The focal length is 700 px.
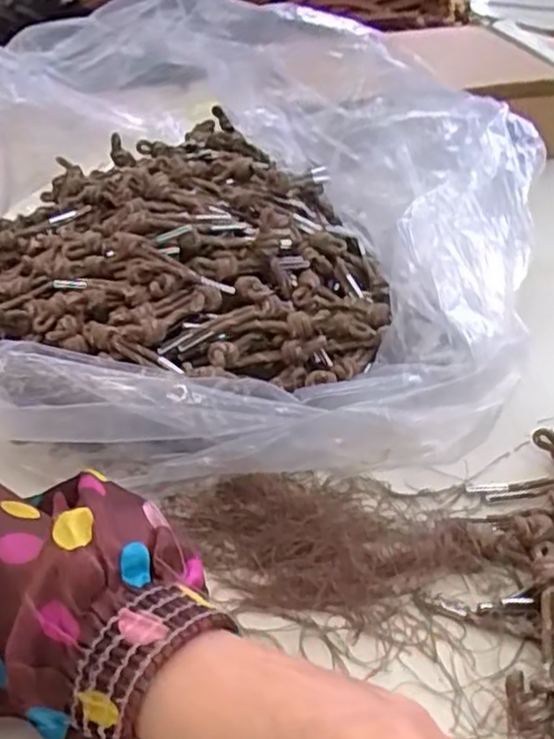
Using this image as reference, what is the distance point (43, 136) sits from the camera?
640mm

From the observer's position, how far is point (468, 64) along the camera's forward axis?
1.062 m

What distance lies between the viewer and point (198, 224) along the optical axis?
50.1 cm

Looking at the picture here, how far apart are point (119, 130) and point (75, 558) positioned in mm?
543

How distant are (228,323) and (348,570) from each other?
6.86 inches

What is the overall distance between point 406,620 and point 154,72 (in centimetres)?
56.7

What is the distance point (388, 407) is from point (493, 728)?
15.0 centimetres

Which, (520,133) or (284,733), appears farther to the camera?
(520,133)

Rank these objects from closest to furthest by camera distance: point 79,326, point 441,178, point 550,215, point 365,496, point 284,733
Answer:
point 284,733 → point 365,496 → point 79,326 → point 441,178 → point 550,215

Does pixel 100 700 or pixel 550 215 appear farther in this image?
pixel 550 215

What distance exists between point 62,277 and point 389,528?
279 millimetres

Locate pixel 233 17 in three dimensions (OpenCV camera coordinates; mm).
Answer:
(-37, -291, 625)

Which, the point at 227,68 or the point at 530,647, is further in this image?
the point at 227,68

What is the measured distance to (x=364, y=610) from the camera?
0.349m

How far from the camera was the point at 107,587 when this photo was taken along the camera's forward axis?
0.710 ft

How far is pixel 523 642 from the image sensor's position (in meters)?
0.337

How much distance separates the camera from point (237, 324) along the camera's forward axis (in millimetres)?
449

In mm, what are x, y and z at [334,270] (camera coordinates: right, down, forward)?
(43, -72, 541)

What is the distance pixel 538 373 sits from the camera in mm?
612

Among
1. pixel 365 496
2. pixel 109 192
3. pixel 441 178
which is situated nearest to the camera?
pixel 365 496

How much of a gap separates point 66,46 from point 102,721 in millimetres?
609

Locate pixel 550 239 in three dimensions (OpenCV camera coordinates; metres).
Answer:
(0.290, -0.135, 0.784)

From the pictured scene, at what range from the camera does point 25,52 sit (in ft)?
2.098
